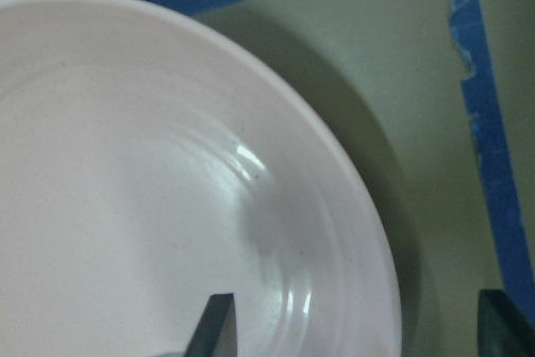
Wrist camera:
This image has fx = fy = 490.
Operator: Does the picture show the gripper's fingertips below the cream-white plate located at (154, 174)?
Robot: Yes.
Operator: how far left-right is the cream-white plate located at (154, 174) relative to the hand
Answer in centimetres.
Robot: 6.9cm left.
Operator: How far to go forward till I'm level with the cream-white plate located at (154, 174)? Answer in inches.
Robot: About 0.7in.
